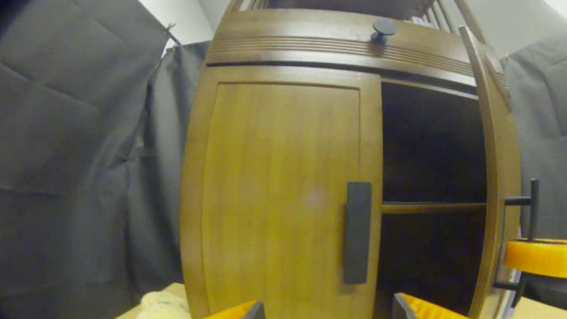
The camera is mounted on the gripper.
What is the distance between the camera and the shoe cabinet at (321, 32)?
The depth is 335 millimeters.
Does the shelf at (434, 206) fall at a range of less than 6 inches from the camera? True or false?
false
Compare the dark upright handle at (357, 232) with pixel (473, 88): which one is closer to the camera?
Should be the dark upright handle at (357, 232).
